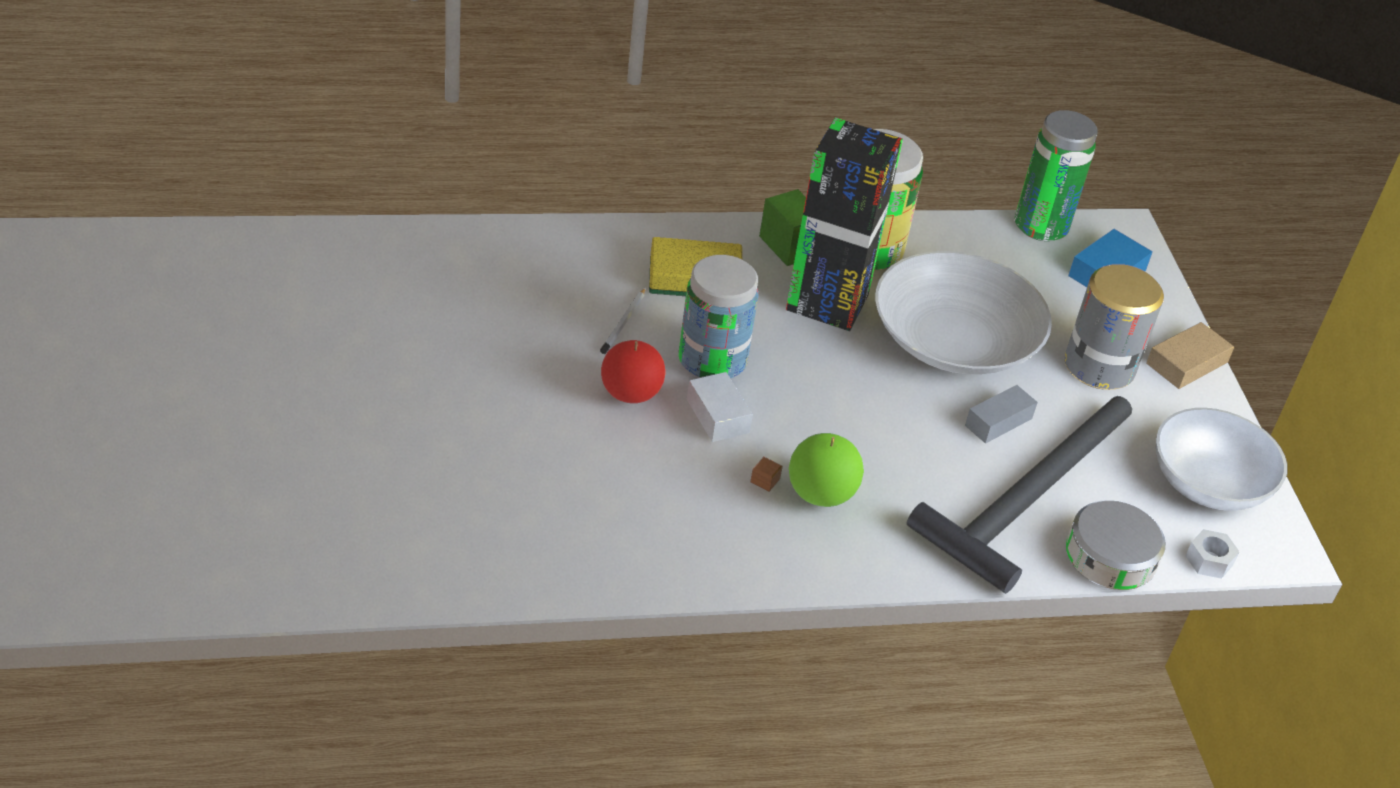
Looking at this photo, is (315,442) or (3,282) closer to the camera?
(315,442)

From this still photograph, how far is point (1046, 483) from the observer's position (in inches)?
66.14

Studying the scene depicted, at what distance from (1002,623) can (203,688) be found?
1.183 m

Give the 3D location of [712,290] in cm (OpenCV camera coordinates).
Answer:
(1.2, -9.7, 169.0)

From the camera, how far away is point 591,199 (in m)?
3.398

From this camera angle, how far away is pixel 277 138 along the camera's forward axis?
3.434 metres

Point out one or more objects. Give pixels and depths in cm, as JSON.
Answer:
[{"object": "bowl", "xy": [1219, 459], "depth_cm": 175.1}, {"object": "hammer", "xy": [1014, 501], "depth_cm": 165.2}]

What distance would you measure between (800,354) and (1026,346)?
23.1 centimetres

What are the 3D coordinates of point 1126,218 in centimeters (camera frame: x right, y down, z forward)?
(48.2, -19.8, 202.9)

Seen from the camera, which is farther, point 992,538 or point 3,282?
point 3,282

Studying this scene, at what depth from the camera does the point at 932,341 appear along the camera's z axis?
1.834 m

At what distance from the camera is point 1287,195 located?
11.959 ft

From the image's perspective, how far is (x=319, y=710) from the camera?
8.207ft

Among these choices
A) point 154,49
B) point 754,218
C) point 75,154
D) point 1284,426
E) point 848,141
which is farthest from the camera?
point 154,49

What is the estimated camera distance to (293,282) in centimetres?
180.4

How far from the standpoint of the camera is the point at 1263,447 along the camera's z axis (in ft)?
5.695

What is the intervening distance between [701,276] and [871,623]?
1.202 feet

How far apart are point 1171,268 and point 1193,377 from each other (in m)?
0.186
